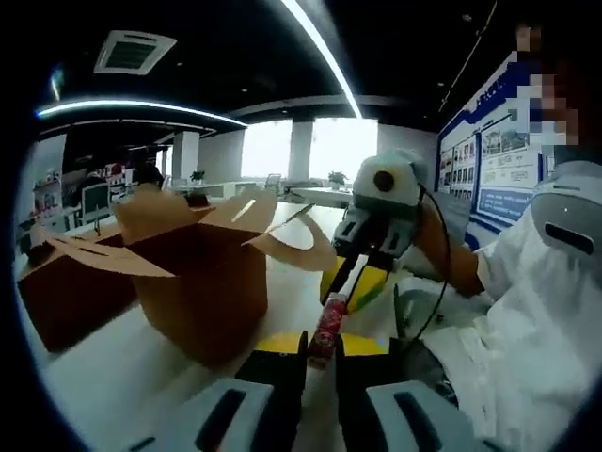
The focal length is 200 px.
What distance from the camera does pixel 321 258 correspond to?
0.104 meters

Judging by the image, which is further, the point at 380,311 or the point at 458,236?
the point at 458,236

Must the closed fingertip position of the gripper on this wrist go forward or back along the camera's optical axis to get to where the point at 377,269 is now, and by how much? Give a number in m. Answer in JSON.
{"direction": "forward", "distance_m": 0.047}

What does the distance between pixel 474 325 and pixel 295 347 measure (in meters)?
0.290

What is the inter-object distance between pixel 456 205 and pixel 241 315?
5.319 ft

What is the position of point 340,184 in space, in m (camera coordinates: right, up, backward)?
(0.400, 0.930, -3.037)

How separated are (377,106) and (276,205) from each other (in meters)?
4.434

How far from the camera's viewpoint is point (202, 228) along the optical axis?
0.193 metres

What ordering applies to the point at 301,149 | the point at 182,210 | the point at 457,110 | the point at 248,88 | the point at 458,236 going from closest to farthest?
1. the point at 182,210
2. the point at 458,236
3. the point at 457,110
4. the point at 248,88
5. the point at 301,149

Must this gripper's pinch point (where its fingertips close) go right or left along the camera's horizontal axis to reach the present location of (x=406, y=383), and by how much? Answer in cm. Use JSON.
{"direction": "right", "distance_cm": 3.5}

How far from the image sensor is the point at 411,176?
0.614 ft

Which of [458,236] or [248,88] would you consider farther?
[248,88]

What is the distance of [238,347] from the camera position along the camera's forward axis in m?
0.138

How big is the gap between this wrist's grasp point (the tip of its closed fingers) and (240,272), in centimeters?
6.2

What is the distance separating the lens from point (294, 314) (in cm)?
19.3

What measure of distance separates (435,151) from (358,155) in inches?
68.03

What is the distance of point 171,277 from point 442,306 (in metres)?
0.428

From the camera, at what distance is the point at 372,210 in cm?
22.7

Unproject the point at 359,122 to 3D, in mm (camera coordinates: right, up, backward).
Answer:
(958, 2609, -3679)

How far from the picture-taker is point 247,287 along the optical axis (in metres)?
0.152

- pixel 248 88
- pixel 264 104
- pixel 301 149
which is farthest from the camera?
pixel 301 149

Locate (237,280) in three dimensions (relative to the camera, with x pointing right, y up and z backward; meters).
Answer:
(-0.057, -0.027, -0.136)

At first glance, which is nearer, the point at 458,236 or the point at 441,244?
the point at 441,244

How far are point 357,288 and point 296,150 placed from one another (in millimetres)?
4605

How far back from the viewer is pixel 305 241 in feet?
1.367

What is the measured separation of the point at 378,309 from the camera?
0.210 m

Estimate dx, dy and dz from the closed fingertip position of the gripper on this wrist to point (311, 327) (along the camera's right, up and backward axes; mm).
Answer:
(-1, -29, -52)
